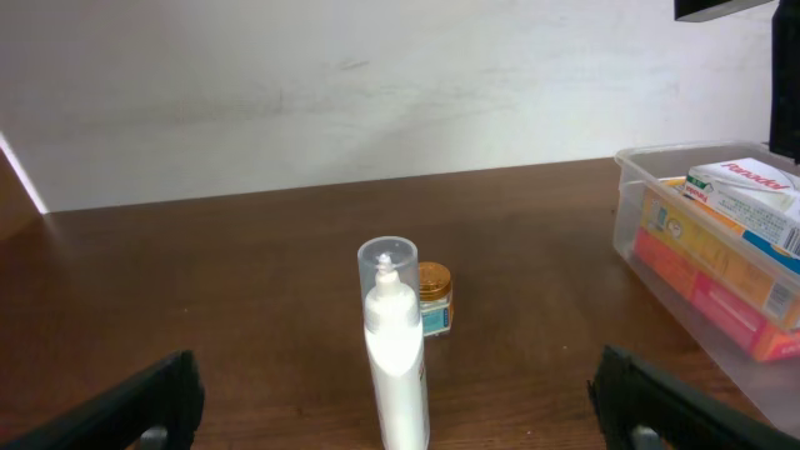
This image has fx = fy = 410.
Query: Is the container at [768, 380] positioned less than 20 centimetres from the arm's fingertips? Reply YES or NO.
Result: NO
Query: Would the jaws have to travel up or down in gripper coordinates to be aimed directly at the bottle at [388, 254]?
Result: down
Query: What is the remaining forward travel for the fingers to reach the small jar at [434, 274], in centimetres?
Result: 19.8 centimetres
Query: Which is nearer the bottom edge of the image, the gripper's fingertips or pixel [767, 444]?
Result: pixel [767, 444]
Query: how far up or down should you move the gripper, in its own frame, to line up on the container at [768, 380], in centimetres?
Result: down by 12.2 centimetres
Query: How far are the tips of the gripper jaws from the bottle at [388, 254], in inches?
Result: 3.9 inches
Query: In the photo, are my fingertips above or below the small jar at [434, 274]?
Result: below
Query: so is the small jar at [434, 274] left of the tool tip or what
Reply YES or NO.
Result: NO
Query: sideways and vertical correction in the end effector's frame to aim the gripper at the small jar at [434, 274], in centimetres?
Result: right by 2.6 centimetres and down by 10.2 centimetres
